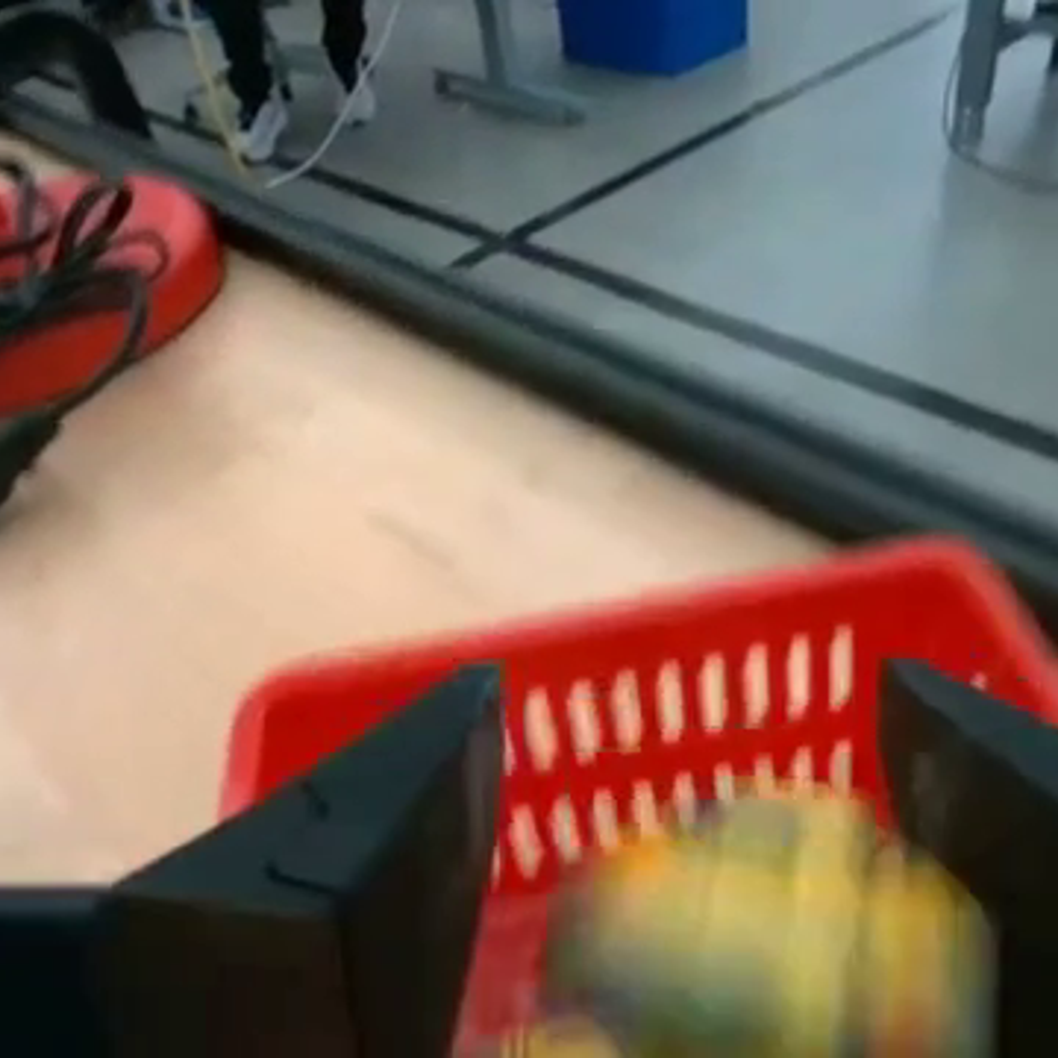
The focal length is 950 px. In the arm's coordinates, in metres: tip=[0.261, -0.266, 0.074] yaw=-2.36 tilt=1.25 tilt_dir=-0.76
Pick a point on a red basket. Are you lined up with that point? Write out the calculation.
Red basket: pixel (689, 695)
Where the gripper would land if lowered straight down: (706, 1001)
Error right in the picture: about 0.001 m
Error up in the picture: about 0.022 m
Picture right, in the arm's axes = (cos(yaw), sin(yaw)) = (cos(-2.36), sin(-2.36)) = (-0.710, -0.704)
Picture up, in the arm's axes = (-sin(yaw), cos(yaw)) = (0.704, -0.710)
Move = error right * picture right + error up * picture up = 0.001 * (-0.710, -0.704) + 0.022 * (0.704, -0.710) = (0.015, -0.016) m
New position = tip + move = (0.261, -0.266) + (0.015, -0.016) = (0.276, -0.282) m
Length of the move = sqrt(0.015^2 + (-0.016)^2) = 0.022 m
Lined up (within 0.02 m)? 0.022 >= 0.02, so no
